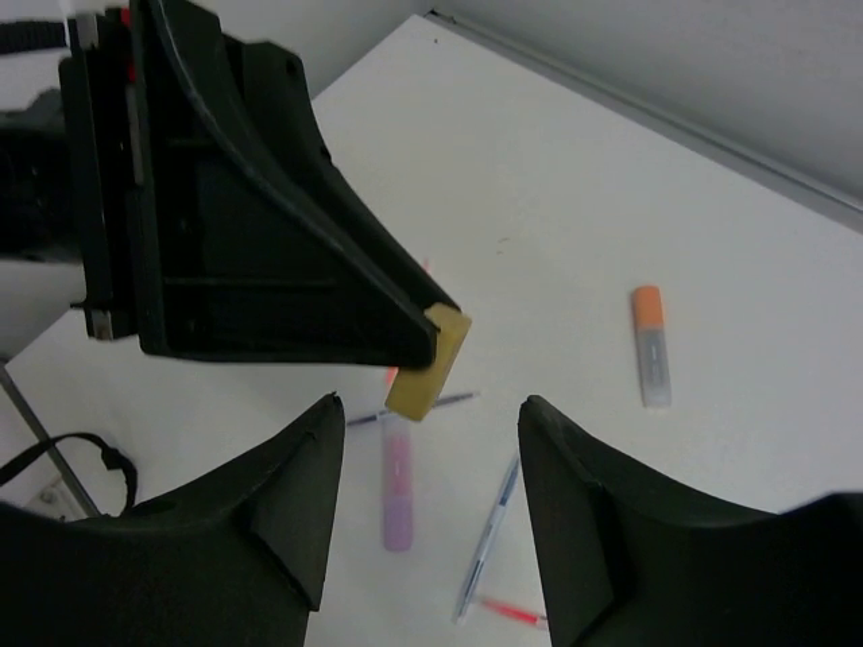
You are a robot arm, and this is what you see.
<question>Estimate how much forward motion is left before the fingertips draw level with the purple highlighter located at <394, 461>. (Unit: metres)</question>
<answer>0.15</answer>
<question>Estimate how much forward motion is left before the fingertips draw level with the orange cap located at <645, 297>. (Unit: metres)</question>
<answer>0.27</answer>
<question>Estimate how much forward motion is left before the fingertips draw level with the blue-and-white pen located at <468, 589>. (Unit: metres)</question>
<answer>0.04</answer>
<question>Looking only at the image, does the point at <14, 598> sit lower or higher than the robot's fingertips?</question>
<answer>lower</answer>
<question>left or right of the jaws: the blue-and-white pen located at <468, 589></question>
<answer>right</answer>
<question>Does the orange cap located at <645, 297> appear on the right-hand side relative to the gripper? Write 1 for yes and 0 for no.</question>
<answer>1</answer>
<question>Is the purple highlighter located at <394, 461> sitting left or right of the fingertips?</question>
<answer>left</answer>
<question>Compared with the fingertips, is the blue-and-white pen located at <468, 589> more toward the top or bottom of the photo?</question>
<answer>bottom</answer>
